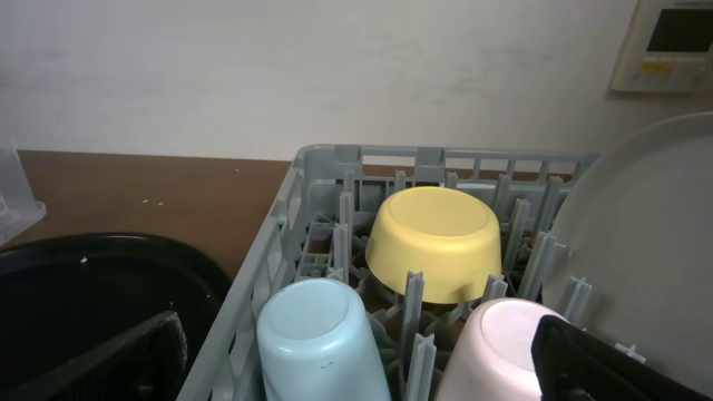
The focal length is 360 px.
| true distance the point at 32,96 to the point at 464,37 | 0.734 metres |
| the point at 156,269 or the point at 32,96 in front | The point at 156,269 |
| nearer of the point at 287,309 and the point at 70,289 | The point at 287,309 |
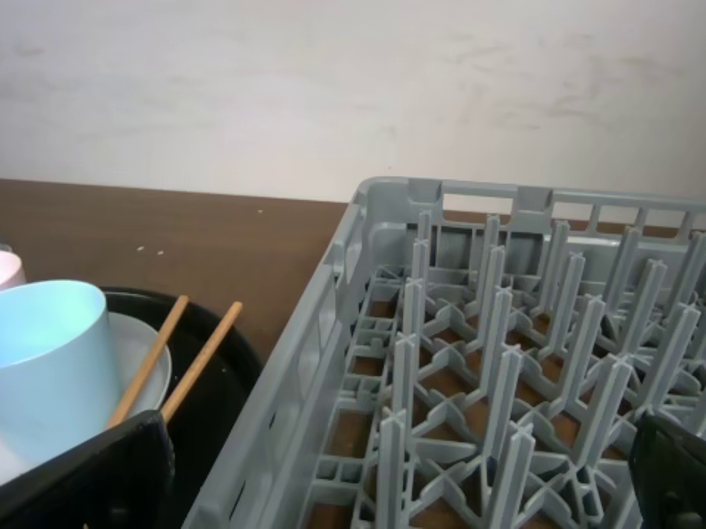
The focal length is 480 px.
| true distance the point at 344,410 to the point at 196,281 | 0.230 metres |
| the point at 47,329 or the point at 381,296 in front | The point at 47,329 |
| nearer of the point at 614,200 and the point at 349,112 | The point at 614,200 |
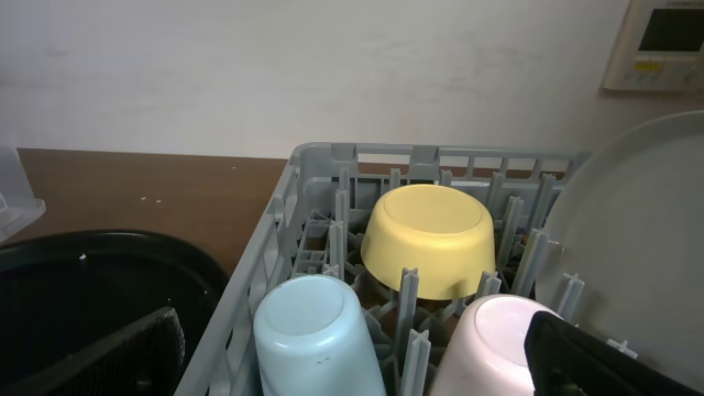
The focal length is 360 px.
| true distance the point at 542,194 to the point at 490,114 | 0.253 metres |
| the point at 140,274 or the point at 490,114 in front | The point at 140,274 |
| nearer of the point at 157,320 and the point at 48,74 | The point at 157,320 |
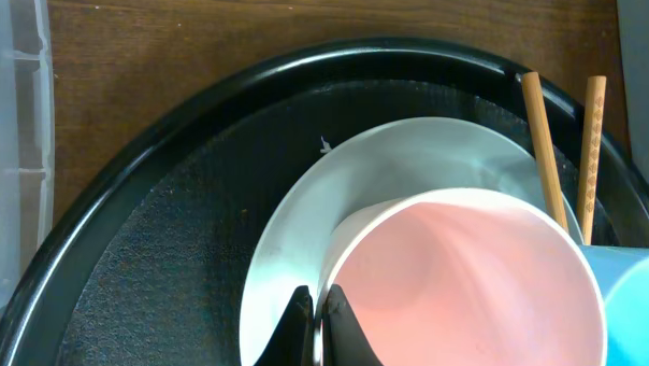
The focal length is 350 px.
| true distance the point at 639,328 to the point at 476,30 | 0.168 metres |
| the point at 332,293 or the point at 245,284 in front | The point at 332,293 |
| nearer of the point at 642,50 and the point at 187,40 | The point at 187,40 |
